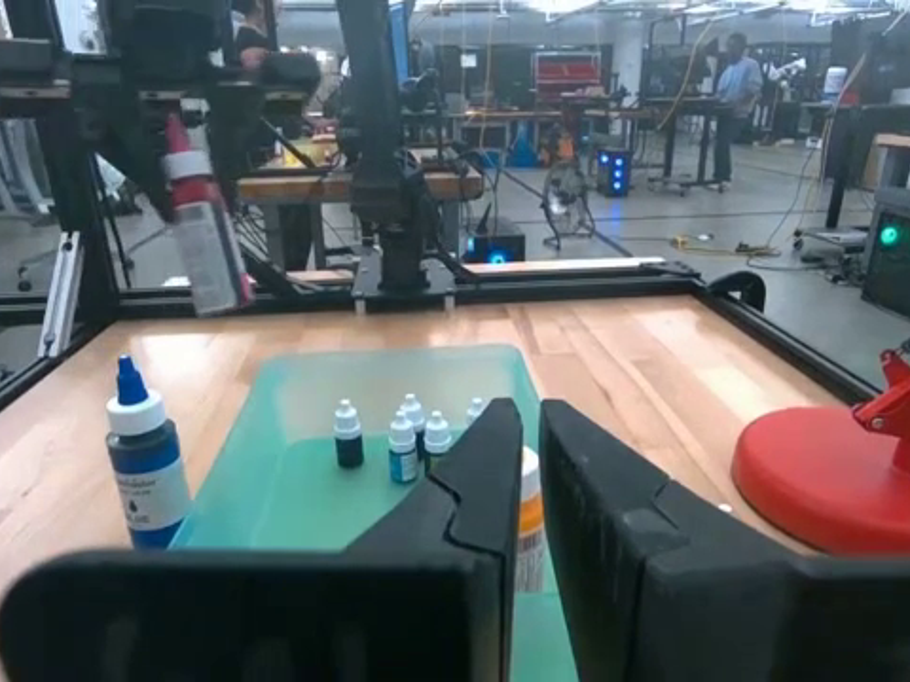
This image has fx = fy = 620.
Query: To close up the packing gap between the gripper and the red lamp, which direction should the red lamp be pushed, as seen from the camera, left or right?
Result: left
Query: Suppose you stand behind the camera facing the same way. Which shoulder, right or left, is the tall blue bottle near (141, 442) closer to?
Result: left
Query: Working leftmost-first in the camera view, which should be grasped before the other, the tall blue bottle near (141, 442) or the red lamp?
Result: the tall blue bottle
